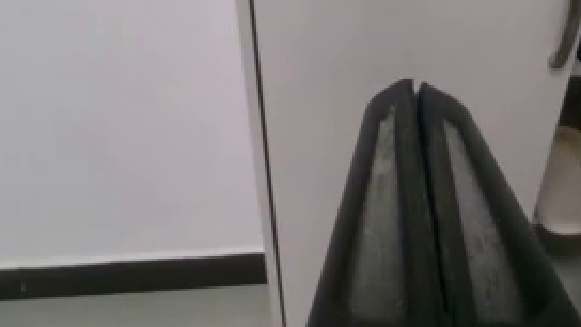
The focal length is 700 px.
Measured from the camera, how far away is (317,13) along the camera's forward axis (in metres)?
0.51

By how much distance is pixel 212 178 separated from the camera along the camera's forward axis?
104.8 cm

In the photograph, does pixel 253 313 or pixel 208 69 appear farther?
pixel 253 313

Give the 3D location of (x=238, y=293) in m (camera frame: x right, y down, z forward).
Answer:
(-0.085, 0.216, 1.195)

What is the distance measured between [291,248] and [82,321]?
62.0cm

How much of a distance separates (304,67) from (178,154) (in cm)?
51.0

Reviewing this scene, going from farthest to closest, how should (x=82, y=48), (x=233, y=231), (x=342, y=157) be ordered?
1. (x=233, y=231)
2. (x=82, y=48)
3. (x=342, y=157)

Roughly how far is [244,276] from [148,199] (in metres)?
0.23

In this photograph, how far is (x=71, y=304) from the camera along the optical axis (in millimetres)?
1200

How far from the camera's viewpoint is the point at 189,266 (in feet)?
3.83

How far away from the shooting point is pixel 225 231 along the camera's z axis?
1134mm

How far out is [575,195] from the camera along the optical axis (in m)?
0.82

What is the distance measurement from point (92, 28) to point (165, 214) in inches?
13.36

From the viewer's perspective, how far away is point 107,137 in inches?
38.89

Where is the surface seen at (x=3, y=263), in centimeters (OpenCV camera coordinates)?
(-45.2, 15.8, 116.7)

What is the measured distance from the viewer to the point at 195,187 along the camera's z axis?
3.469ft

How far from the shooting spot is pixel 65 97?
36.88 inches

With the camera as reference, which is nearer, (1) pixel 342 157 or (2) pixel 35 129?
(1) pixel 342 157

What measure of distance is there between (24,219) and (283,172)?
0.62 m

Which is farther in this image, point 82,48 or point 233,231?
point 233,231

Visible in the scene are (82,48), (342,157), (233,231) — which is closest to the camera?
(342,157)

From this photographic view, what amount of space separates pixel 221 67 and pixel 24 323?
22.74 inches

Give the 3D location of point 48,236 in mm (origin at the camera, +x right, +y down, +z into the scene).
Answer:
(-369, 110, 1123)
